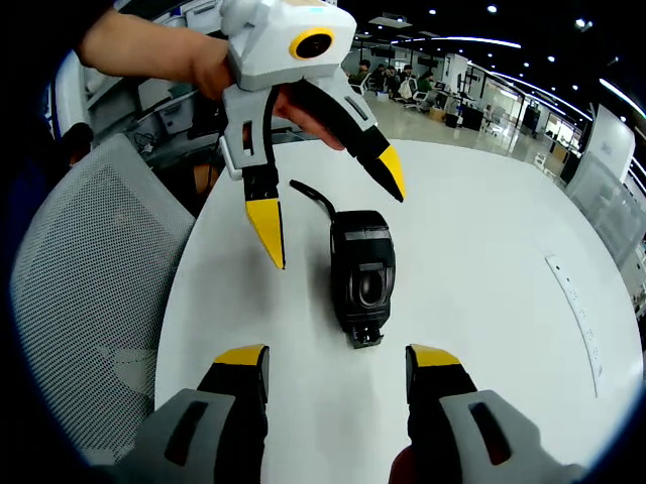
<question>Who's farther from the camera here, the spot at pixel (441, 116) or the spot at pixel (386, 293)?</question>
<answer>The spot at pixel (441, 116) is further.</answer>
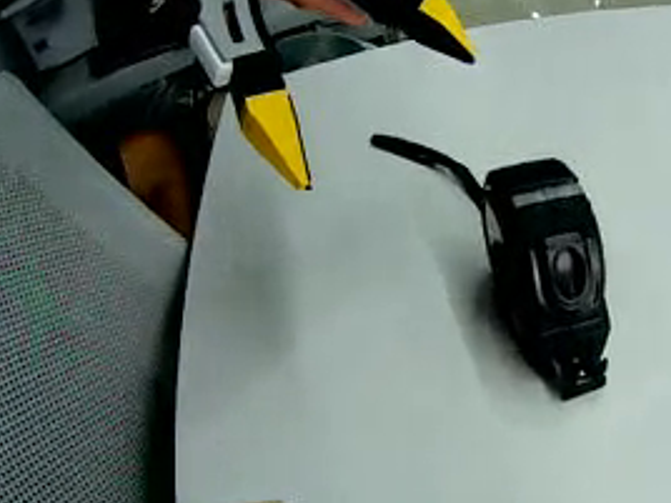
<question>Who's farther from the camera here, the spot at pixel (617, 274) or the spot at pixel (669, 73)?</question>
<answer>The spot at pixel (669, 73) is further.</answer>
